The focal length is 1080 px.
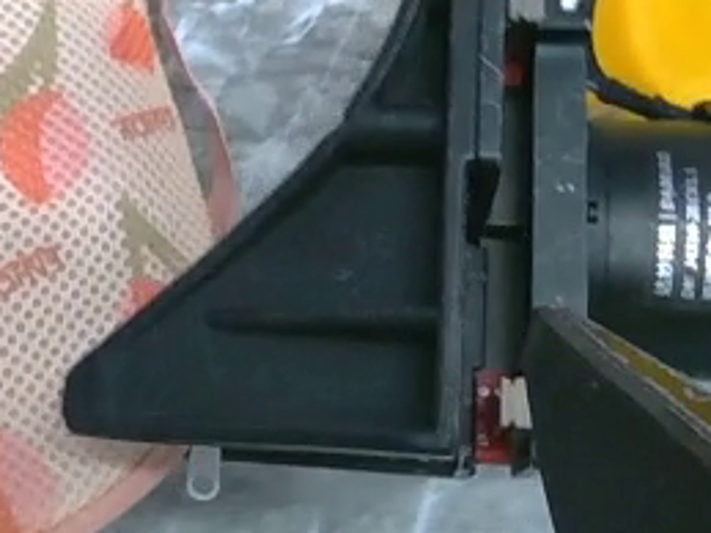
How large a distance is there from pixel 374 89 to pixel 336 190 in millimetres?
21

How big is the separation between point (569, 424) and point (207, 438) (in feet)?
0.296

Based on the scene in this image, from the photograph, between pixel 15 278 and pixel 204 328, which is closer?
pixel 204 328

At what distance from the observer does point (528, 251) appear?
0.677ft

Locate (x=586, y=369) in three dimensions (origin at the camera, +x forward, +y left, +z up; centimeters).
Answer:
(12.9, -2.7, -1.2)

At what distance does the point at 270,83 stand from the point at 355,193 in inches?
5.92

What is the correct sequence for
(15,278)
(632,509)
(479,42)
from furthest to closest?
(15,278) > (479,42) > (632,509)

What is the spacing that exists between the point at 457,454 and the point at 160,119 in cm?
13.0

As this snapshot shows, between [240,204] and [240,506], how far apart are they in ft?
0.303

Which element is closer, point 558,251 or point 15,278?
point 558,251

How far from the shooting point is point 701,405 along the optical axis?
11.0 cm

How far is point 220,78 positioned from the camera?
34.0cm

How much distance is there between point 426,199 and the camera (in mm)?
209

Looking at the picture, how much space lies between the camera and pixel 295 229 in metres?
0.211

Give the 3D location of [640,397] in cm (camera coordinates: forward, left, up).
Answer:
(11.2, -2.8, -1.3)

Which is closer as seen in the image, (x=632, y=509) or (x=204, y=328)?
(x=632, y=509)

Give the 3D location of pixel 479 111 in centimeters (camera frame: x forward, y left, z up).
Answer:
(19.8, -2.2, 2.8)

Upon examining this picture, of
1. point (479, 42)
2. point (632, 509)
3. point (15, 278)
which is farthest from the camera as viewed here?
point (15, 278)

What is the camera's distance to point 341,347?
20.5 centimetres

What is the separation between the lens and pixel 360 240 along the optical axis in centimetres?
20.9

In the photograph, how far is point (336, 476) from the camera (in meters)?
0.347

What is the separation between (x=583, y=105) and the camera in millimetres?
210

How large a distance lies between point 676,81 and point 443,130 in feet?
0.905
